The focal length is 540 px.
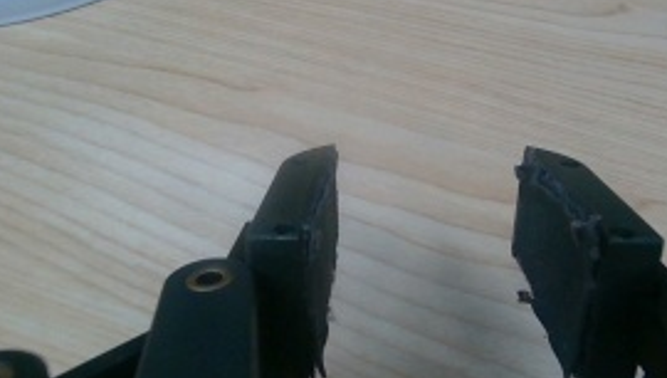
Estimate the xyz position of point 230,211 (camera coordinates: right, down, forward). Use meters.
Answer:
(-0.030, 0.006, 0.164)

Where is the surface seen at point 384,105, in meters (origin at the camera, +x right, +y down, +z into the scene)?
(0.018, -0.029, 0.185)

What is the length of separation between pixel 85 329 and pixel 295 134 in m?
0.082

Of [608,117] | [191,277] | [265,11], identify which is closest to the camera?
[191,277]

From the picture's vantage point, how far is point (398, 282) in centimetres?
14.6

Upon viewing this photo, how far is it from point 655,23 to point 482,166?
0.347 ft

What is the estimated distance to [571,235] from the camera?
7.3cm

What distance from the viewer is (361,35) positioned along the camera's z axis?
0.206 m

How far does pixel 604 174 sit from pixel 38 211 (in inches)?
6.84

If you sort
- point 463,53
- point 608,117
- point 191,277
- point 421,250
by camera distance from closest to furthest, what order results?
1. point 191,277
2. point 421,250
3. point 608,117
4. point 463,53

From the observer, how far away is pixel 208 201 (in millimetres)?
166

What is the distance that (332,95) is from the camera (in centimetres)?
18.9

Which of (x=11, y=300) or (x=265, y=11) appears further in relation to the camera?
(x=265, y=11)

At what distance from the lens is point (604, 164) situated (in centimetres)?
16.4

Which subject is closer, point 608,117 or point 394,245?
point 394,245

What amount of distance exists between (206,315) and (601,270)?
0.164 feet

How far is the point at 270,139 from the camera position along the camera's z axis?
0.587ft

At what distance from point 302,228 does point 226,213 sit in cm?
9.3

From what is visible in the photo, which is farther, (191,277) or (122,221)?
(122,221)

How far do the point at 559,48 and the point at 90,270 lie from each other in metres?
0.176

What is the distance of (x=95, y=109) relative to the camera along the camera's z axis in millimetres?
192

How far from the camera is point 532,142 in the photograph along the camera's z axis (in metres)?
0.171

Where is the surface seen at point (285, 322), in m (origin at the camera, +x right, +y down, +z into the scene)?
(-0.007, 0.019, 0.077)
